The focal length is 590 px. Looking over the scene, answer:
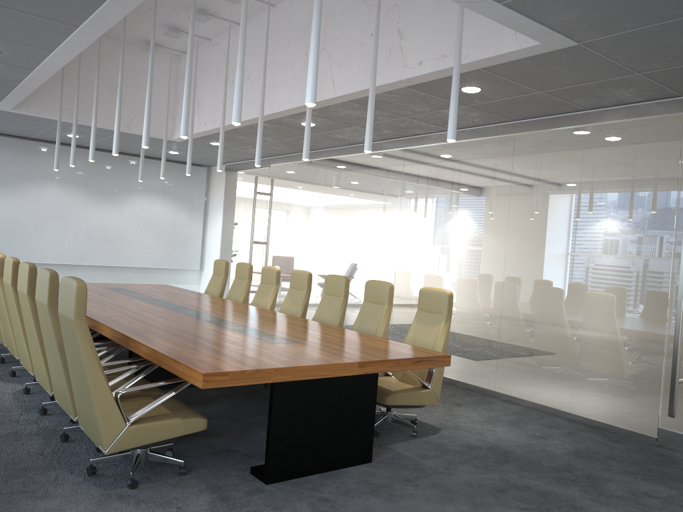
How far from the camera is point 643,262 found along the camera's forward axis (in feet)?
20.1

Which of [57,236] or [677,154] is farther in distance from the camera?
[57,236]

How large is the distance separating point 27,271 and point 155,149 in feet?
24.9

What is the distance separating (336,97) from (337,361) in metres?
3.63

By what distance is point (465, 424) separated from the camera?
6193 mm

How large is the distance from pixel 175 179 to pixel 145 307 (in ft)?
25.0

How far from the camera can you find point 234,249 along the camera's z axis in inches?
521

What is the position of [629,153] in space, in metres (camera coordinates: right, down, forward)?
(3.08, -1.09, 6.31)

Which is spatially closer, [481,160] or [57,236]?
[481,160]

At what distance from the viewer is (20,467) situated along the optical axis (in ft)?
13.9

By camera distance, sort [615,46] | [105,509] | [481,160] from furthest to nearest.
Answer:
[481,160] > [615,46] > [105,509]

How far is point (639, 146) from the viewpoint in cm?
623

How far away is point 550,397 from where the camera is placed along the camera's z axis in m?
6.90

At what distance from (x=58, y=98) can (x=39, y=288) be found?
238 inches

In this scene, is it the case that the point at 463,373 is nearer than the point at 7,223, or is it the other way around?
the point at 463,373

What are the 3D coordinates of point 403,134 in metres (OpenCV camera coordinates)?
(0.93, -1.81, 8.78)

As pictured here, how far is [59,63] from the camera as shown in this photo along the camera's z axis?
633cm

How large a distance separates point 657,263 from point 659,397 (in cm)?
134

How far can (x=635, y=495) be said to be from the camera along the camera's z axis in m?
4.58

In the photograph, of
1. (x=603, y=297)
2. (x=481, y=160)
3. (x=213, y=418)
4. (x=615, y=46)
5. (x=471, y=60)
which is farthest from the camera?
(x=481, y=160)

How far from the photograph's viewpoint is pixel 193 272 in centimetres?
1451

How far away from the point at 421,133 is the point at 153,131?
16.0 feet

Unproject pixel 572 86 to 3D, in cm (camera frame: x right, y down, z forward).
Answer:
(227, -167, 581)
